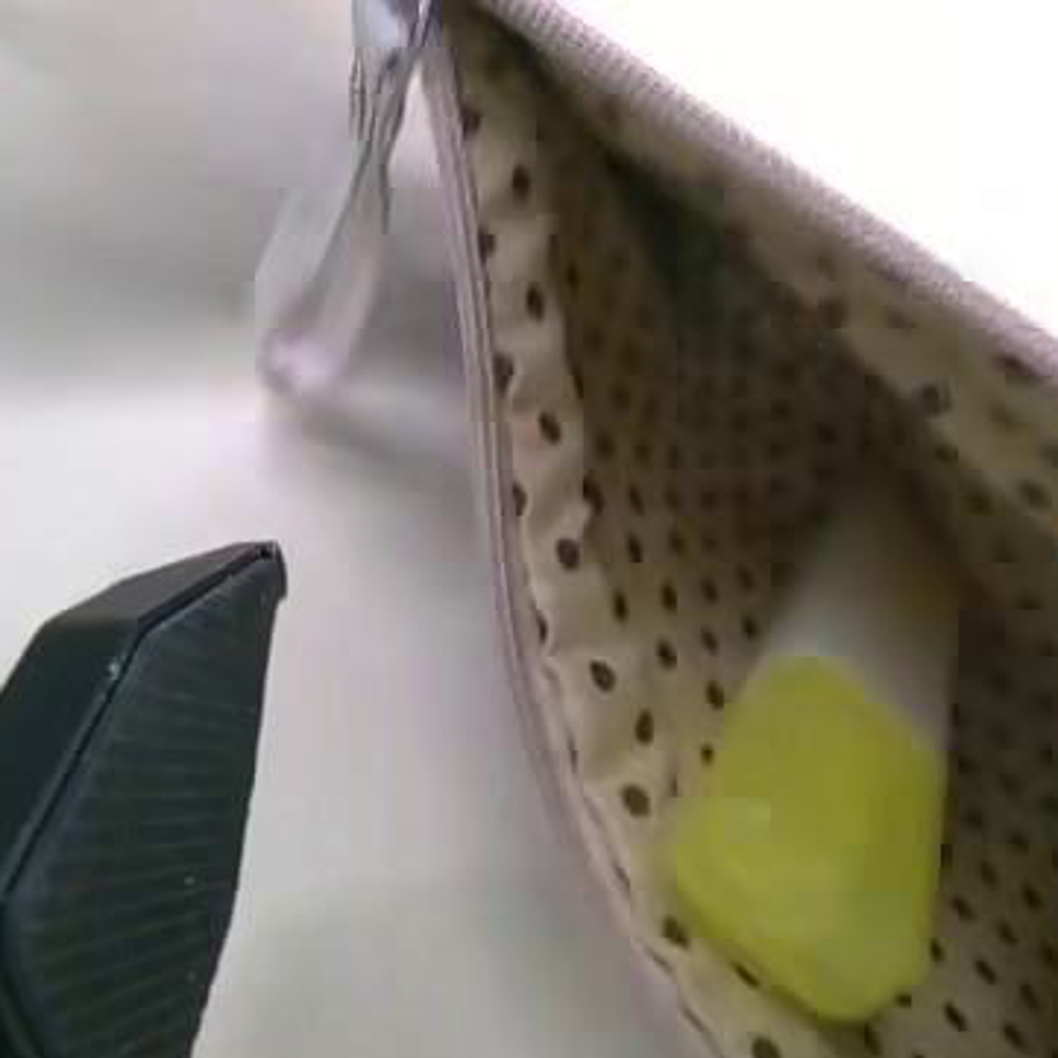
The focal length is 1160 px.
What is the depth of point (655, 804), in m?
0.13
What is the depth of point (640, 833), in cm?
12.8
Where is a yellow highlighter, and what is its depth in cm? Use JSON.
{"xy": [807, 836], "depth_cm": 12.6}
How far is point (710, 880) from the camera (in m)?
0.12
